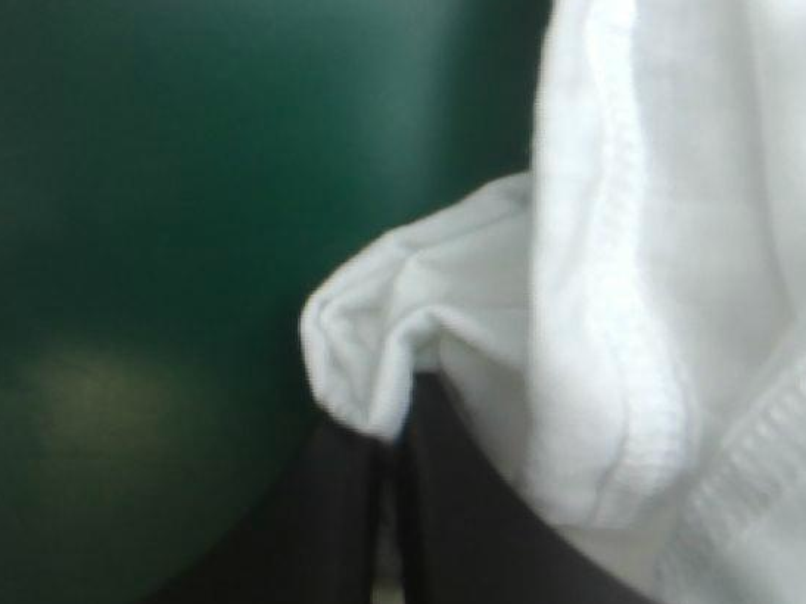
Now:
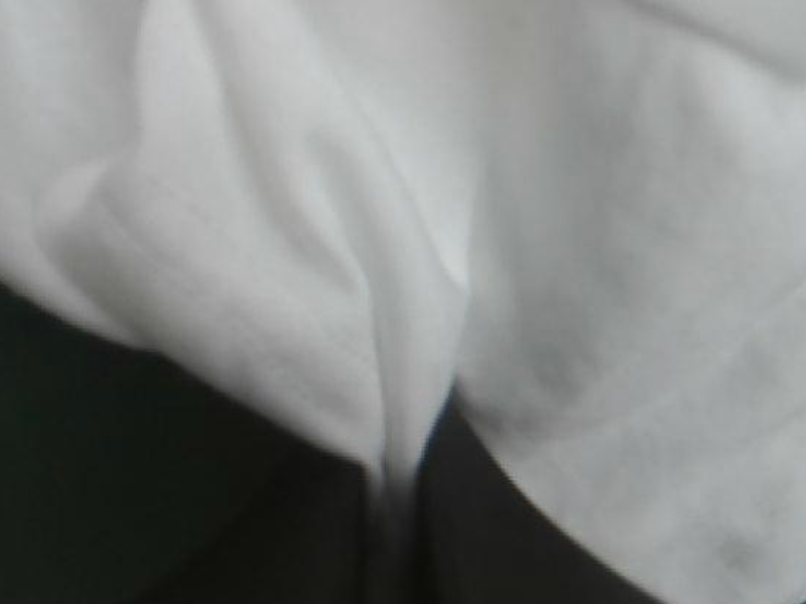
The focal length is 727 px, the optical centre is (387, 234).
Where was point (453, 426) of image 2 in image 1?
on the gripper
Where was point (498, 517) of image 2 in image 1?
on the gripper
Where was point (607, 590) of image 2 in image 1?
on the gripper
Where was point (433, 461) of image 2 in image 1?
on the gripper
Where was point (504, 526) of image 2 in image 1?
on the gripper
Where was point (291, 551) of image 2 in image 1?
on the gripper
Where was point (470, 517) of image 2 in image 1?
on the gripper
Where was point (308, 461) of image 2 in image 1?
on the gripper
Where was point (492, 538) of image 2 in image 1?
on the gripper
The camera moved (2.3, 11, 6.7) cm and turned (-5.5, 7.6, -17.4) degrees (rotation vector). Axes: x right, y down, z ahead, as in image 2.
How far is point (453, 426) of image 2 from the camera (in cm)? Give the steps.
Same point in image 1: it moves with the camera, so can't triangulate
Estimated depth ≈ 9.8 cm
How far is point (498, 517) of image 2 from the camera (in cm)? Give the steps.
Same point in image 1: it moves with the camera, so can't triangulate
Estimated depth ≈ 7.6 cm
